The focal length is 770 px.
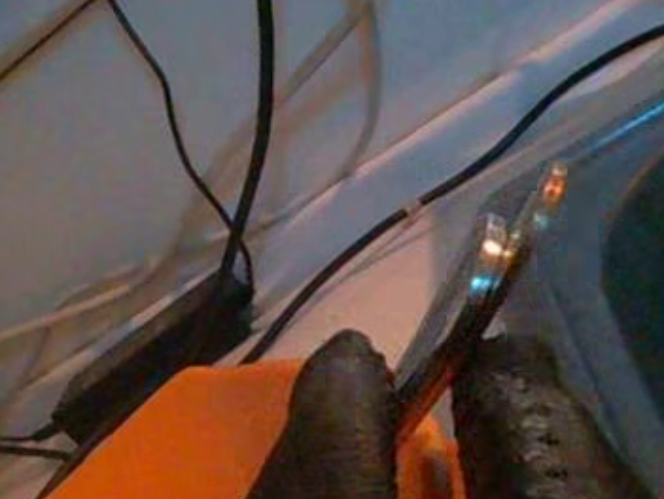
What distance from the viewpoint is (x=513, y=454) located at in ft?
0.23

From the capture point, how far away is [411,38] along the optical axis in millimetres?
419

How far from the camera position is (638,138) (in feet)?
1.11

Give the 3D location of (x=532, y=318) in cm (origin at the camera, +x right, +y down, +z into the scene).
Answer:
(7.3, 2.6, 27.6)

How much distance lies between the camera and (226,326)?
443 millimetres

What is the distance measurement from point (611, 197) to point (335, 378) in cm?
26.2

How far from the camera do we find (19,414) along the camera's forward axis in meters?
0.53

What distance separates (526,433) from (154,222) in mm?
420

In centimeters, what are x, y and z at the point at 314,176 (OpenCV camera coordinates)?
(-1.0, -4.1, 45.5)

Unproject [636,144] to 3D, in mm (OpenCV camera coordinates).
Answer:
(134, -46, 337)

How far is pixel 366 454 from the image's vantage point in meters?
0.07

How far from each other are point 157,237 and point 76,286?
0.07m

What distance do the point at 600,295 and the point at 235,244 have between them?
20.0 cm

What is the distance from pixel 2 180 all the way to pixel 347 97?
209mm

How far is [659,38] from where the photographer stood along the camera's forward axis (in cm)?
39.5

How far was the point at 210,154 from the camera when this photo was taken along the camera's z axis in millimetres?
446

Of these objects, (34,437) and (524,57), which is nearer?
(524,57)

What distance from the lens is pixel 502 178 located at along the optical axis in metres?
0.40

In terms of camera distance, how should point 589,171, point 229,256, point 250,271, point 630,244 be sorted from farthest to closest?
point 250,271, point 229,256, point 589,171, point 630,244

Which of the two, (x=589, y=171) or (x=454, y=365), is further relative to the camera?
(x=589, y=171)

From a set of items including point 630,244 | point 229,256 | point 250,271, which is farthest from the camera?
point 250,271

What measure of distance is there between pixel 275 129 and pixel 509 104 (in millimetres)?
131
